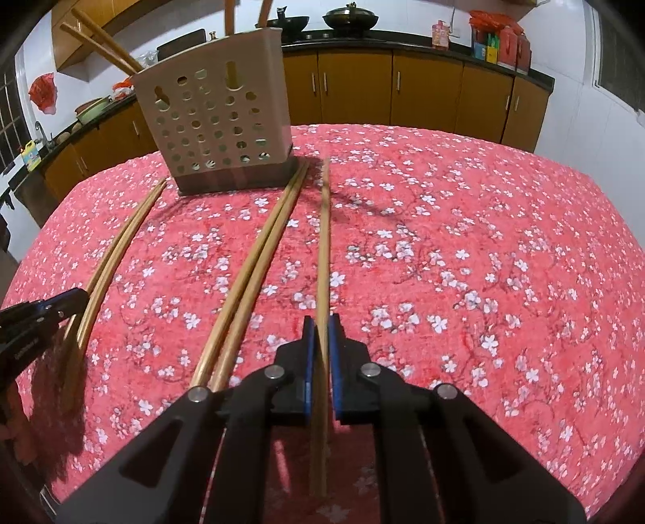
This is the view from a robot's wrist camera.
What depth would a depth sensor at the camera report for the point at 169,148, in inches? Reply in plain English.
Answer:
Maybe 7.3 inches.
Based on this photo, what's the distance between the point at 169,148 and the perforated holder near 214,117, in inches? Reply in plain English.
Answer:
My estimate is 2.4 inches.
Along the camera's viewing axis, how much farther is the point at 202,107 than the point at 476,371, in inches? Reply in plain English.
Answer:
About 2.0 inches.
Straight-line distance, the point at 194,117 to the point at 464,241, in inches? Reply in plain English.
Answer:
Roughly 9.4 inches in a straight line.
